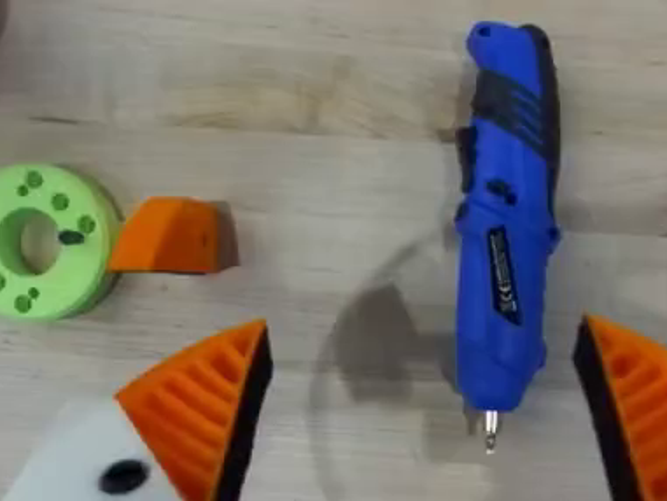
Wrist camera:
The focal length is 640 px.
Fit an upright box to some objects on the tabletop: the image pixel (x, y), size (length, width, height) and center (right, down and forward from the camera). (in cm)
orange plastic part: [170, 235], [3.6, 2.9, 8.7], [-7.7, -0.7, 34.2] cm

